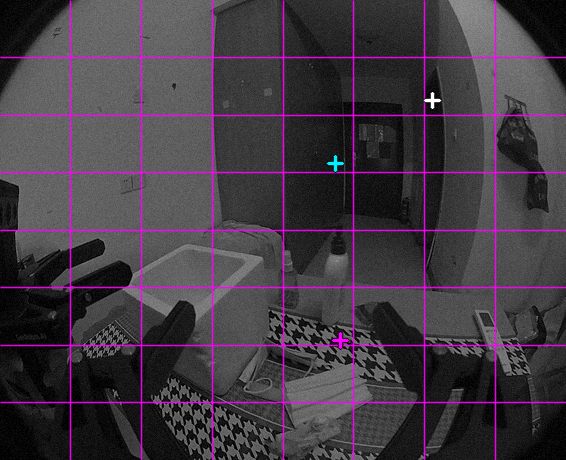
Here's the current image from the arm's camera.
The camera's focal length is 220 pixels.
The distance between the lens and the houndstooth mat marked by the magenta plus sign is 360 millimetres.
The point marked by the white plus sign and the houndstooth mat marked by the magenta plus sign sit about 2792 millimetres from each other.
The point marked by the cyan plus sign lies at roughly 2848 millimetres from the camera.
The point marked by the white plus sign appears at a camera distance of 1679 millimetres.
